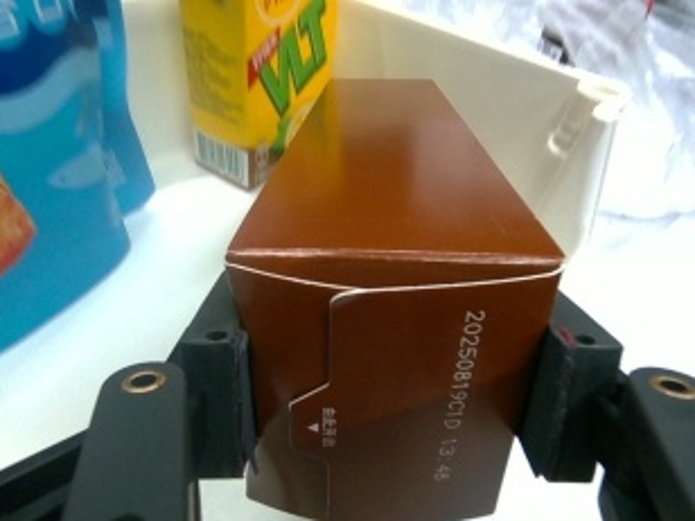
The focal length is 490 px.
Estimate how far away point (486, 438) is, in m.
0.085
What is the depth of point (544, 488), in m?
0.148
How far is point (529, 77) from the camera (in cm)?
20.1
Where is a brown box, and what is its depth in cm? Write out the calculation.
Position in the image: (393, 255)
Edges: (226, 259), (536, 347)
Size in pixels = sqrt((536 - 226)^2 + (347 - 259)^2) = 322 px
True size ≈ 5.1 cm
Distance = focal length * true size / size in pixels = 490 * 5.1 / 322 = 7.8 cm
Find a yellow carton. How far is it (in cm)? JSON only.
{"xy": [258, 41], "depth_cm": 20.5}
